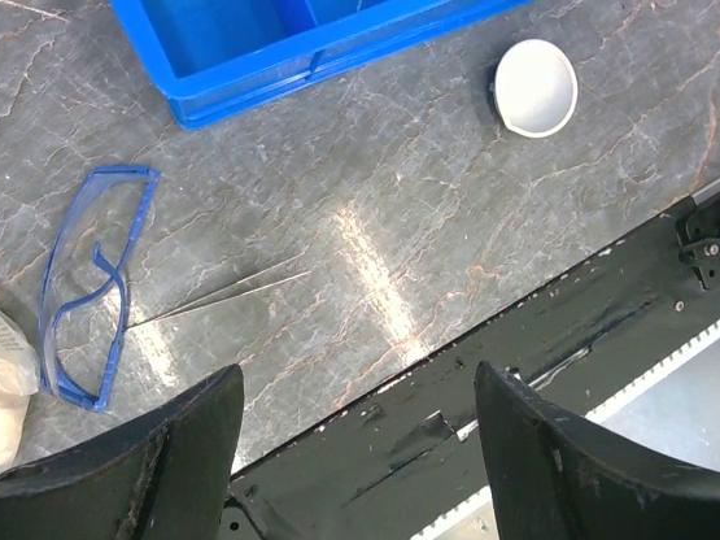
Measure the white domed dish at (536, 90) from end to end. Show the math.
True size ≈ 6.5 cm
Opposite edges: (535, 39), (535, 136)
Size in pixels = 136 − 39 = 97 px
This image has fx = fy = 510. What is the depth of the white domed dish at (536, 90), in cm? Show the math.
Distance from the camera = focal length × true size / size in pixels = 510 × 6.5 / 97 = 34.2 cm
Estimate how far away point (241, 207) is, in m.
0.33
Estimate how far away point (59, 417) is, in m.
0.31
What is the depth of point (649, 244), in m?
0.42
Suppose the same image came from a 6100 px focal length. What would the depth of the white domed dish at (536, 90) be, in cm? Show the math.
Distance from the camera = focal length × true size / size in pixels = 6100 × 6.5 / 97 = 408.8 cm
